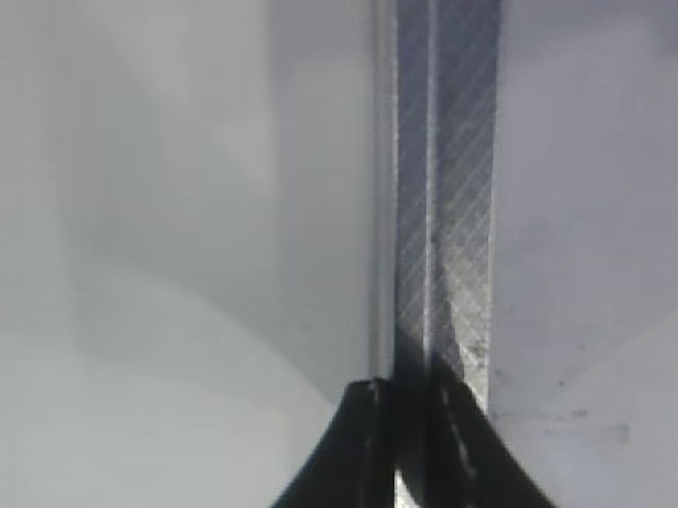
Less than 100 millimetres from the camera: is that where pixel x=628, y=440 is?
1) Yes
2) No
2)
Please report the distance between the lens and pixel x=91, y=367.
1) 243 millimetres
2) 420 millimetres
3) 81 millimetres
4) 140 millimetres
4)
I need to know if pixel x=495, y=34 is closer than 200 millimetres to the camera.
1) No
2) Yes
2)
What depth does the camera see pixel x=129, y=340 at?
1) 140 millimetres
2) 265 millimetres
1)
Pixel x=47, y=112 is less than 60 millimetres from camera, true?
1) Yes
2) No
2)
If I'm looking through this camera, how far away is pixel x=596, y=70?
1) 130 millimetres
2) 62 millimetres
1)
